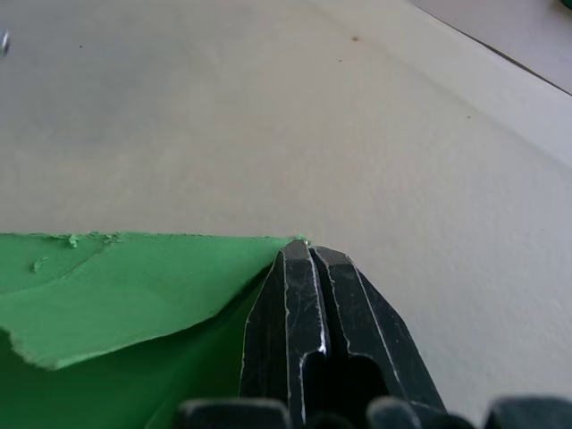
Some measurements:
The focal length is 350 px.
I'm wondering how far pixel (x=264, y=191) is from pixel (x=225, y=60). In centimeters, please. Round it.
6
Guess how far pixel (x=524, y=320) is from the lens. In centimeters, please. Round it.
10
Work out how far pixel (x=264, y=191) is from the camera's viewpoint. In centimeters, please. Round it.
12
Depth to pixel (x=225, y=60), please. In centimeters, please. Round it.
14
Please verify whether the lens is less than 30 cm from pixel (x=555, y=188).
yes
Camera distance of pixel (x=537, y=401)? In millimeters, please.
46
